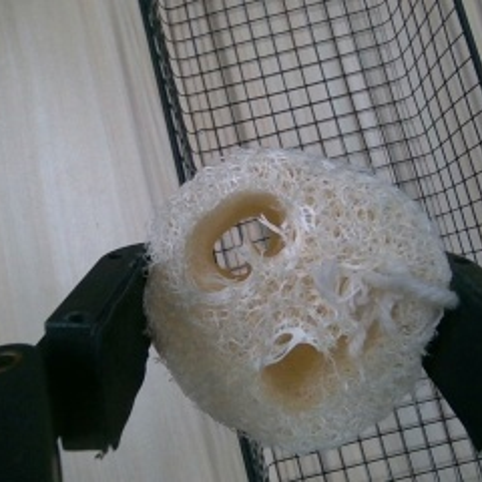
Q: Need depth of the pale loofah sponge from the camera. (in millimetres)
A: About 82 mm
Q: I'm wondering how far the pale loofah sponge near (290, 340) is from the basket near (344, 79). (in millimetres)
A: About 243 mm
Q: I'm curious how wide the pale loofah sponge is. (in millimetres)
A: About 58 mm
